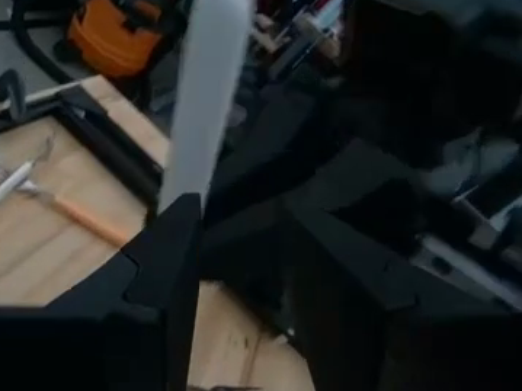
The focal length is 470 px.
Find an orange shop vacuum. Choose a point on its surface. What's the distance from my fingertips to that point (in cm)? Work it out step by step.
Where the fingertips would meet: pixel (245, 219), depth ≈ 11.0 cm
Orange shop vacuum: pixel (127, 25), depth ≈ 254.2 cm
Forward = object depth − fingertip depth = 254.2 − 11.0 = 243.2 cm
Right of the fingertips ≈ -41.5 cm
Down from the fingertips ≈ -62.0 cm
Distance = √(forward² + right² + down²) = √(243.2² + (-41.5)² + (-62.0)²) = 254.4 cm
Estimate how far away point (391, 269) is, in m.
0.068
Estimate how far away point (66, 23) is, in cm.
291.2
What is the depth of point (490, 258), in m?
0.157
